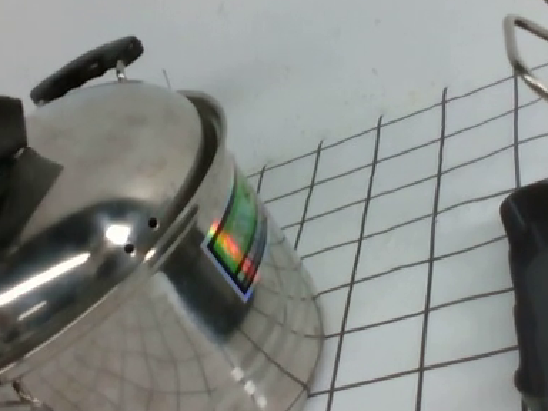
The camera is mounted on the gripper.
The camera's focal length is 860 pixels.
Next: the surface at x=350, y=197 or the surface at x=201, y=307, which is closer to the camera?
The surface at x=201, y=307 is closer.
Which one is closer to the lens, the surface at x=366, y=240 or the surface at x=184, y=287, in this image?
The surface at x=184, y=287 is nearer the lens.
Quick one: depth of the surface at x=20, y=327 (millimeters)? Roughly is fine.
320 millimetres from the camera.
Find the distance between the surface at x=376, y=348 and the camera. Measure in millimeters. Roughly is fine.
It's 441 millimetres away.
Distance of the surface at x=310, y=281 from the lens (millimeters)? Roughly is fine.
Depth: 475 millimetres.
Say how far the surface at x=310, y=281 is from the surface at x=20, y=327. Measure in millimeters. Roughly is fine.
Around 192 millimetres.
